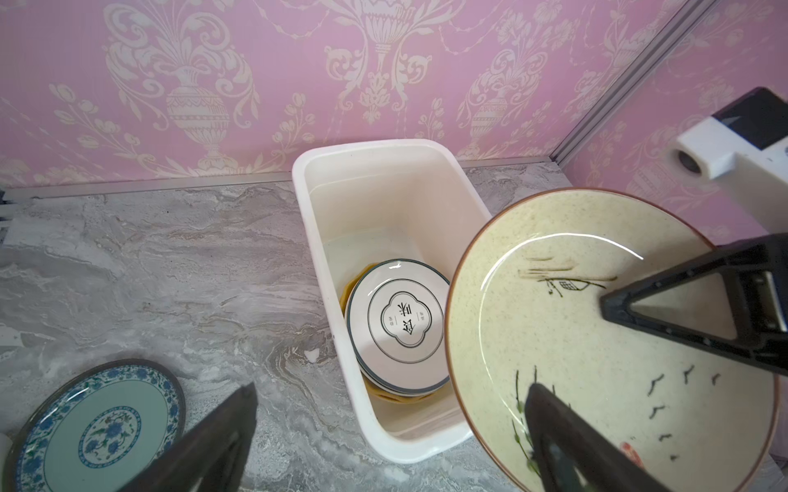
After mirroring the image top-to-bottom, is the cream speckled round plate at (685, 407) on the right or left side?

right

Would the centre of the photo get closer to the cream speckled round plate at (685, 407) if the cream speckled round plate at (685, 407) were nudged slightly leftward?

yes

